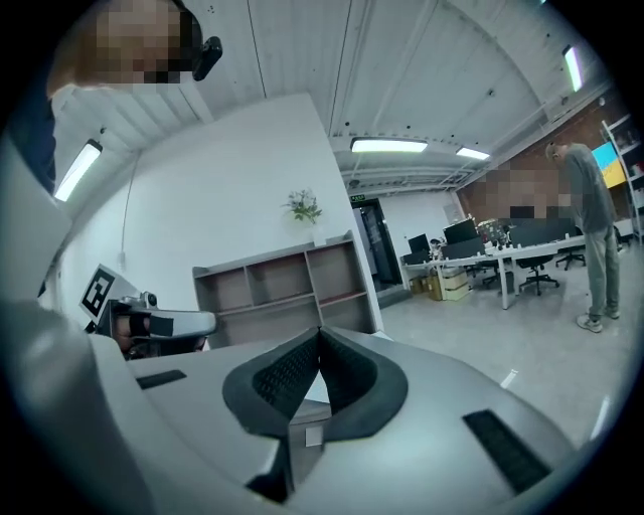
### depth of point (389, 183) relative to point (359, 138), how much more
2.05 m

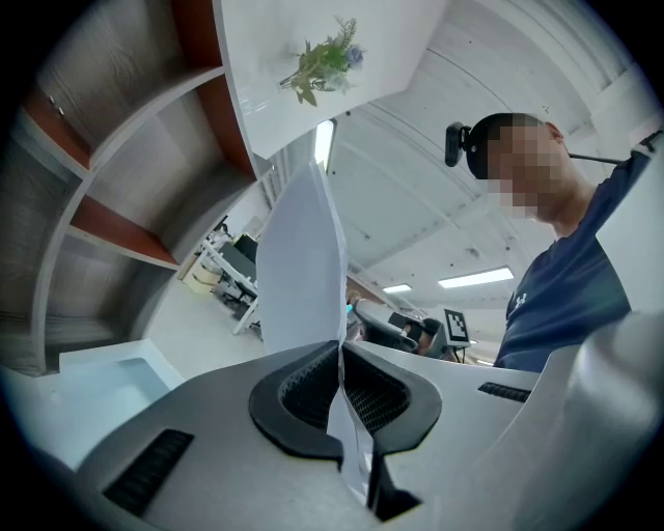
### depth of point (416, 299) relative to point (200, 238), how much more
3.99 m

